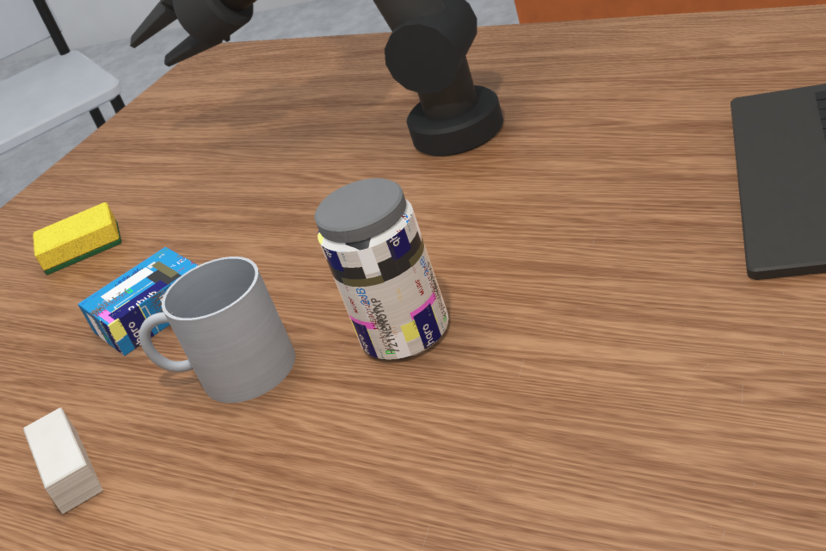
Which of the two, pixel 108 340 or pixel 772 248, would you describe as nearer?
pixel 772 248

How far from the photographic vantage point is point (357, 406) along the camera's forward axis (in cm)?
89.2

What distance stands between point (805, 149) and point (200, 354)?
58.6 centimetres

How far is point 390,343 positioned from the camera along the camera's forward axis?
910mm

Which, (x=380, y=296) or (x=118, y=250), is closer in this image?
(x=380, y=296)

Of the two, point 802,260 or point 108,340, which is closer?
point 802,260

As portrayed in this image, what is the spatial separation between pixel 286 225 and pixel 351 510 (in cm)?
45.6

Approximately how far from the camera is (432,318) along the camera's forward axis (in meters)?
0.913

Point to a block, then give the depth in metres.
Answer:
(62,461), 0.889 metres

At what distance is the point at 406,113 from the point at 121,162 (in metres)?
0.412

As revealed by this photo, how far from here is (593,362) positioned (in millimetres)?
854

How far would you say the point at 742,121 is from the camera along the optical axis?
1.061 m

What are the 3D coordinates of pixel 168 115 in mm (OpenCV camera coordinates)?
(-355, -231, 1535)

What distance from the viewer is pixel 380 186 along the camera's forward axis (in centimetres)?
88.8

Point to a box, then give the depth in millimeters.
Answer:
[133,300], 1058 millimeters

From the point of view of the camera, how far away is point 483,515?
0.757 meters

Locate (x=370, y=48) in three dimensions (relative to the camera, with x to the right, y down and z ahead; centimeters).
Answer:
(-6.1, -32.6, 152.5)

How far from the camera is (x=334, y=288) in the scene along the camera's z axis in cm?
104.7

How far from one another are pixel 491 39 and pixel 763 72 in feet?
1.323
